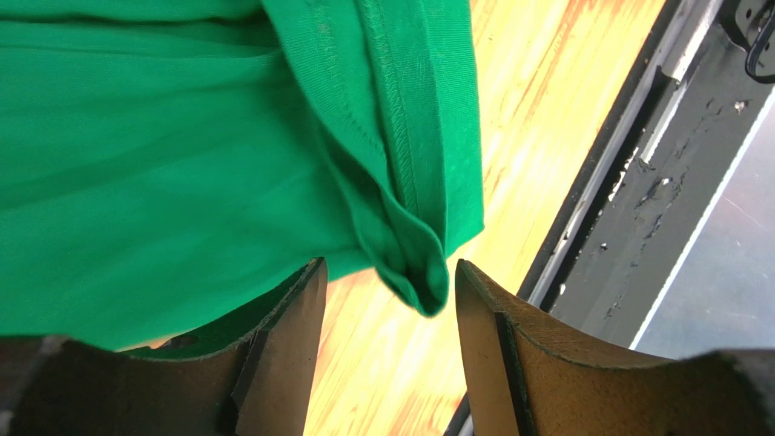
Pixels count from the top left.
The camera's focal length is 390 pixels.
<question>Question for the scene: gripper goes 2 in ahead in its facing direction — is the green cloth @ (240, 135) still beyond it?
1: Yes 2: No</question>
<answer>2</answer>
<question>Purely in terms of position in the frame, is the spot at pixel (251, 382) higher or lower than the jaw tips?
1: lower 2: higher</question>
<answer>1</answer>
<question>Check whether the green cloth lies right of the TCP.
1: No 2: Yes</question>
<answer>1</answer>
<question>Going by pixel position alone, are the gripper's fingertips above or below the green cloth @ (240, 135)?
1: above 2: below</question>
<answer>2</answer>
